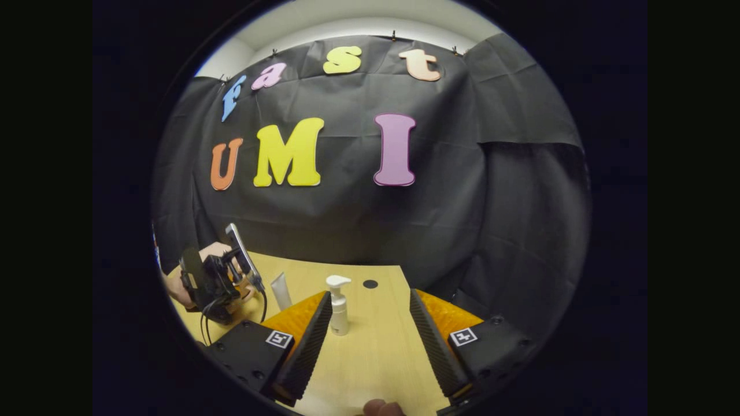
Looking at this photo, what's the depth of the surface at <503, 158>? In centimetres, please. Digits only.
60.9

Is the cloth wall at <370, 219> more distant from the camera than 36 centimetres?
Yes

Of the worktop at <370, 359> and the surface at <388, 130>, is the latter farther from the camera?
Yes

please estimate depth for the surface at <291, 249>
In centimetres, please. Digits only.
80.7

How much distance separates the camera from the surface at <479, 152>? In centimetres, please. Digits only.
68.8

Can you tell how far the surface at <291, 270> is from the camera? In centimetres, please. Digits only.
72.5

